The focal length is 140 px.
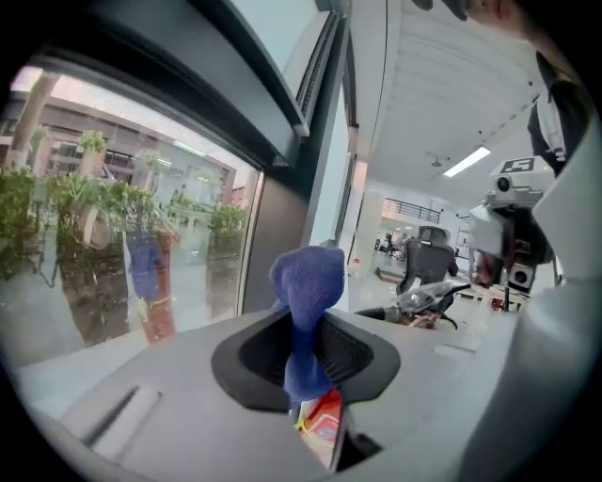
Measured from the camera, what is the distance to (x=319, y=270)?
3.26 inches

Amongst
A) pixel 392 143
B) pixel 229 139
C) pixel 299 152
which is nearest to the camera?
pixel 229 139

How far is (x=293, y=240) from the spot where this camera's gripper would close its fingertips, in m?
0.19

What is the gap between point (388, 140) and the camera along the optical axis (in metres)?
2.20

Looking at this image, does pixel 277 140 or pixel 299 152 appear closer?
pixel 277 140

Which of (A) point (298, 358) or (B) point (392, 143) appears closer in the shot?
(A) point (298, 358)

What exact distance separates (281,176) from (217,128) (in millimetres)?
157

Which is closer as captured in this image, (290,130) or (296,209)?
(290,130)

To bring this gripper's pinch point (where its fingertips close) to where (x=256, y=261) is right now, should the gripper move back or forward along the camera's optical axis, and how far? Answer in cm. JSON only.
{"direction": "forward", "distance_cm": 21.1}

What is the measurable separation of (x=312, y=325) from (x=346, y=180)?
210.4 cm

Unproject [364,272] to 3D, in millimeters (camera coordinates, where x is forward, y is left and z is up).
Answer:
(2596, -1266, -669)

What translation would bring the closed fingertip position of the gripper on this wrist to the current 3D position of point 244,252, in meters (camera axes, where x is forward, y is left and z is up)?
(0.211, 0.140, 0.019)

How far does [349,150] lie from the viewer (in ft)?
5.97

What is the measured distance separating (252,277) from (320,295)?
282 millimetres

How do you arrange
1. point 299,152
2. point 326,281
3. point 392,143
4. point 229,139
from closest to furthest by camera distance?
point 326,281 < point 229,139 < point 299,152 < point 392,143

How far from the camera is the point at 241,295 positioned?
0.34 m

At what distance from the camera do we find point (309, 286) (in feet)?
0.27

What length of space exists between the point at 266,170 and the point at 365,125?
2476mm

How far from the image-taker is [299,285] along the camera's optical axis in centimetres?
8.4

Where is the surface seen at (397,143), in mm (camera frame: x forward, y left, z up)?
(2175, -1936, 1886)

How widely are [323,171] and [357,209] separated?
2690 millimetres

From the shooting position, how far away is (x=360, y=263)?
262.0cm

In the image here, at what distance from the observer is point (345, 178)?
186.5 cm

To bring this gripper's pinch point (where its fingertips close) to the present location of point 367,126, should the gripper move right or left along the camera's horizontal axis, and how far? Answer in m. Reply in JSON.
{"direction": "right", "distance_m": 1.071}

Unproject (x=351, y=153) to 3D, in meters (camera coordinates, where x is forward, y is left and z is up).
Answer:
(1.859, -0.765, 1.258)

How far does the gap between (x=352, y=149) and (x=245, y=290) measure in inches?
91.00

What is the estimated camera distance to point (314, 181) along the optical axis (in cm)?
27.2
